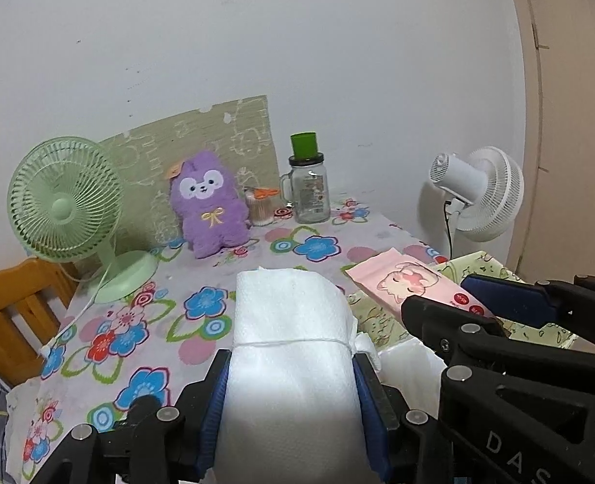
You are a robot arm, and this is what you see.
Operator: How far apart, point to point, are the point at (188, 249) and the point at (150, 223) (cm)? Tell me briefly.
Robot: Just about 12.8 cm.
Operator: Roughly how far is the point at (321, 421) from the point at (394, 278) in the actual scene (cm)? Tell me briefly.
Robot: approx 9.3 cm
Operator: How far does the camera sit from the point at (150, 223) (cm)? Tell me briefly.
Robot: Estimated at 64.1 cm.
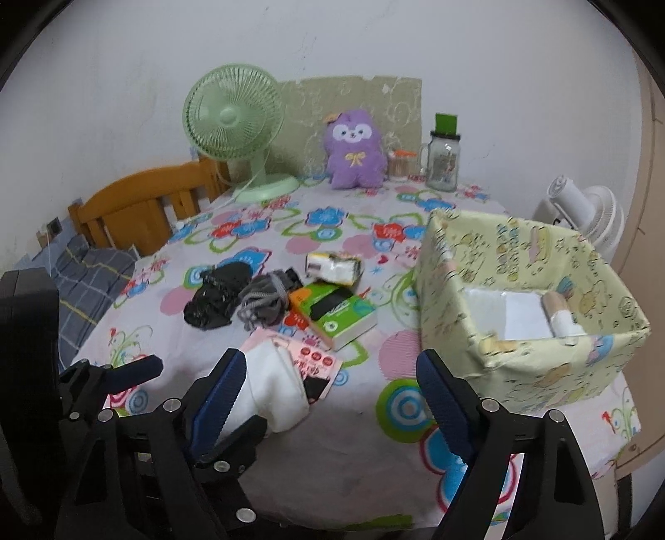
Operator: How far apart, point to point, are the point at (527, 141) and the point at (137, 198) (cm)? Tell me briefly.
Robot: Just about 129.5 cm.
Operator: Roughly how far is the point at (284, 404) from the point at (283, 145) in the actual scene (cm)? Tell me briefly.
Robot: approx 66.7 cm
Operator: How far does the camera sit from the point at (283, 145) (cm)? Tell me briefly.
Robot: Estimated at 62.5 cm.
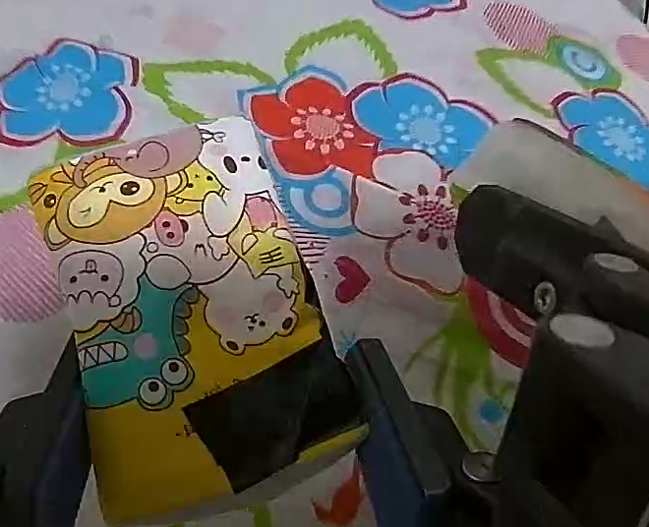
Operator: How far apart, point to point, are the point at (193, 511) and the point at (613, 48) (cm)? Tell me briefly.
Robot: Just about 36.7 cm.
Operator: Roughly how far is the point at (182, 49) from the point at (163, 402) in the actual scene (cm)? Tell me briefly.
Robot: approx 23.7 cm
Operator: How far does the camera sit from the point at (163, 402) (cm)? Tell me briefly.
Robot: Estimated at 9.6 cm.
